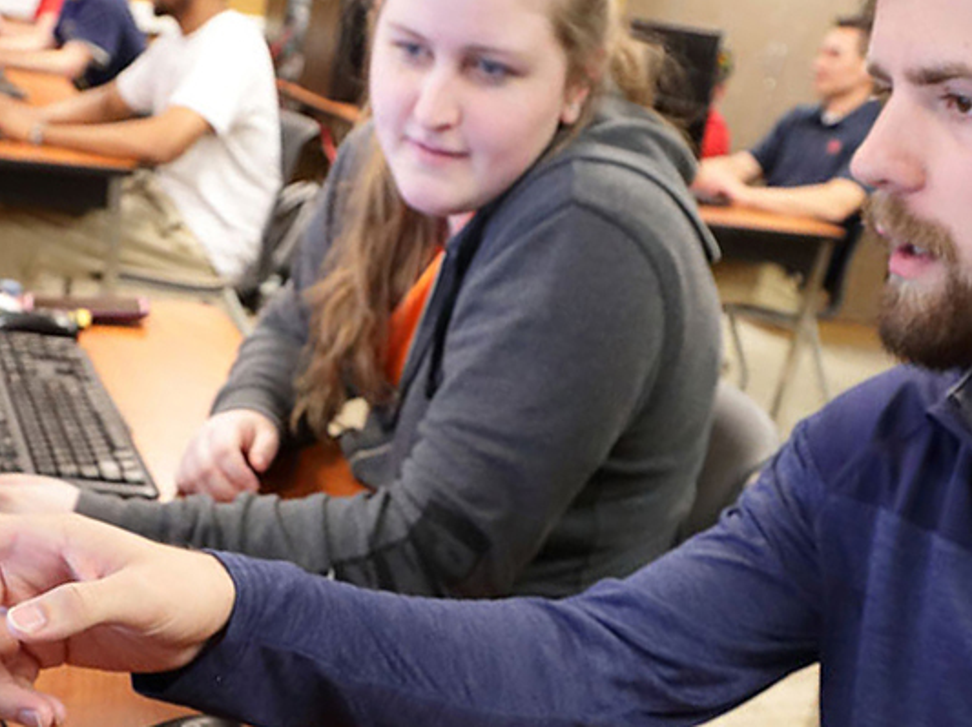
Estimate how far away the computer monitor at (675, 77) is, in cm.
293.0
